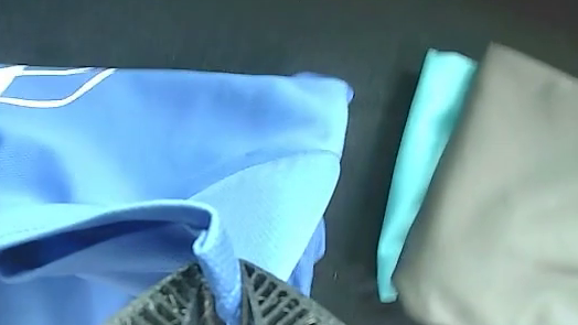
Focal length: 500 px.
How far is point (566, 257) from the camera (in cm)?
24.1
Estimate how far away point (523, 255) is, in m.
0.242
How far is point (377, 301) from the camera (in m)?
0.299
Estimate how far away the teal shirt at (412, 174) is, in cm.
28.8
